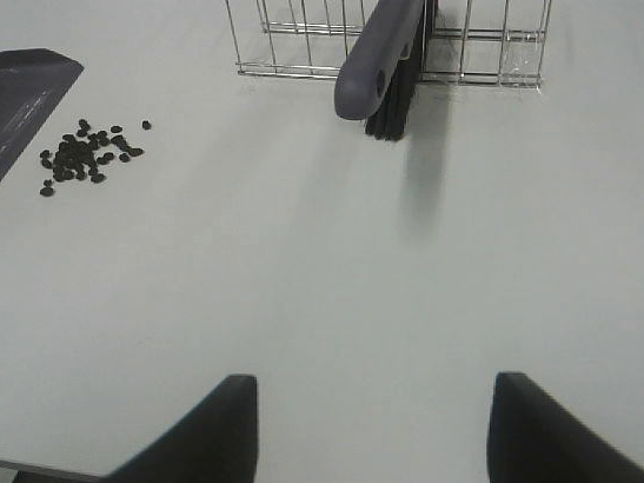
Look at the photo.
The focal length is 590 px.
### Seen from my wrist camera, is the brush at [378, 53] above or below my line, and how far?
up by 6.2cm

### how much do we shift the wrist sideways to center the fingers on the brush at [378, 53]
right by 1.0cm

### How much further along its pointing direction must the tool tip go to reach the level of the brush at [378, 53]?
around 29.2cm

